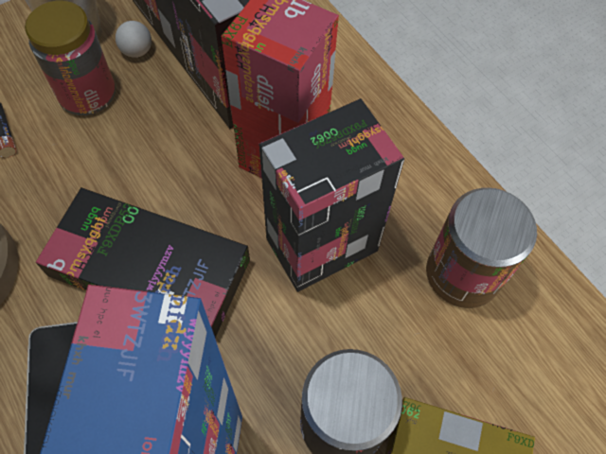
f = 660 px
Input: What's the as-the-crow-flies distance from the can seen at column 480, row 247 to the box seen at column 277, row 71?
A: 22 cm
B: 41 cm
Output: A
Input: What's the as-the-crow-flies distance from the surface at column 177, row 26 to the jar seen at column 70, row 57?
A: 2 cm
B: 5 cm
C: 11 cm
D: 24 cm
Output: C
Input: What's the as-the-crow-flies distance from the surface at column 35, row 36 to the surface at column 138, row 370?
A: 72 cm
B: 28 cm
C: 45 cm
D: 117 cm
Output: C
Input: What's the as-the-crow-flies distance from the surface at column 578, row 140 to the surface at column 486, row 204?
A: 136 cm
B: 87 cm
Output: A
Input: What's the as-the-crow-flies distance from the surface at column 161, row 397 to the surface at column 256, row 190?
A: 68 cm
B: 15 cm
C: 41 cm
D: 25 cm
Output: C
